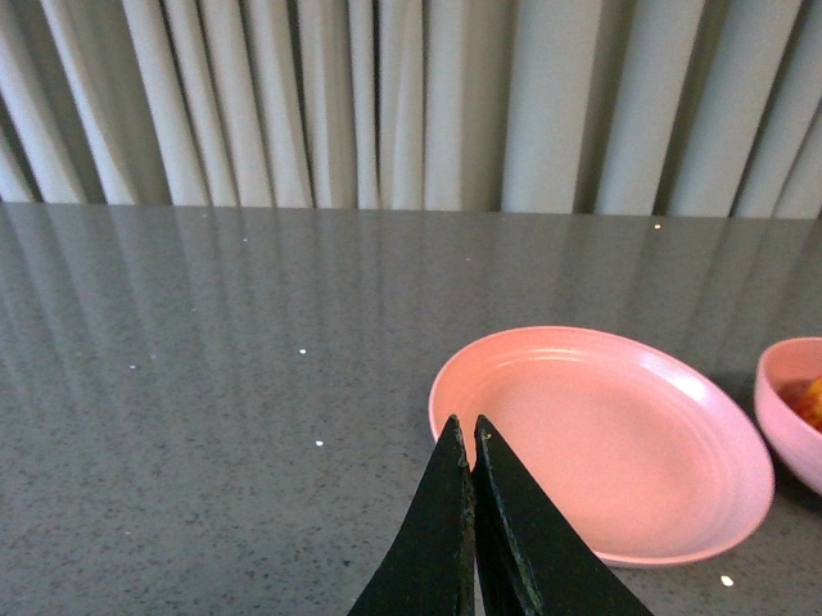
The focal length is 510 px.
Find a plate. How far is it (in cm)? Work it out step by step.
Position in the image: (649, 458)
Endpoints: (479, 340), (747, 537)
Apparent span = sqrt((747 - 479)**2 + (537 - 340)**2) = 333 px
Physical span ~ 19.6 cm
Distance from the camera = focal length * physical span / apparent span = 510 * 19.6 / 333 = 30.0 cm
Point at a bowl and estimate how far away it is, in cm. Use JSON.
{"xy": [789, 366], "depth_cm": 33.3}
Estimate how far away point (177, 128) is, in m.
0.639
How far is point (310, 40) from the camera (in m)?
0.577
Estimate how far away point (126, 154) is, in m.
0.672
